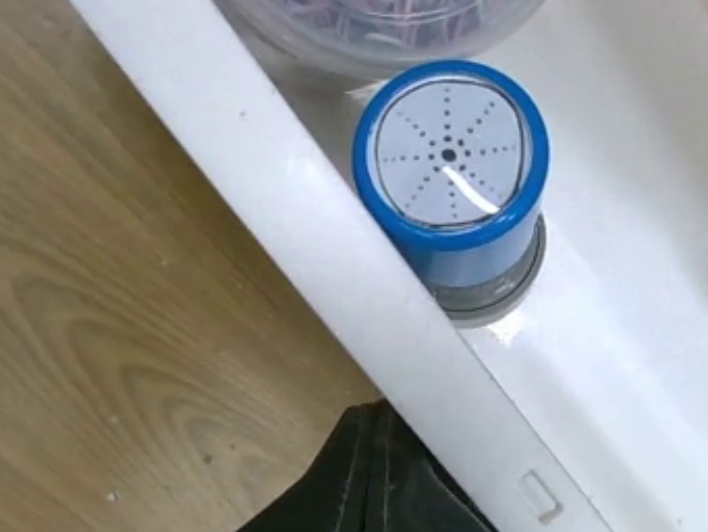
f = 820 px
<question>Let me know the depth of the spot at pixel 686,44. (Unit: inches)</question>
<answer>about 8.0 in</answer>
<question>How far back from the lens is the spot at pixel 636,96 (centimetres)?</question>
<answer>about 20.4 cm</answer>
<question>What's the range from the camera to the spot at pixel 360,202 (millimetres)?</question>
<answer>about 108 mm</answer>
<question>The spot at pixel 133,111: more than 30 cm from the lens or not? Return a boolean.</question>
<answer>false</answer>
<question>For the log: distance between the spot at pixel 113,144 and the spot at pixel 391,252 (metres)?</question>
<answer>about 0.157 m</answer>
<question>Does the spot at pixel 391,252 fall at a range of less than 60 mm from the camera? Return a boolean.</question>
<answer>false</answer>
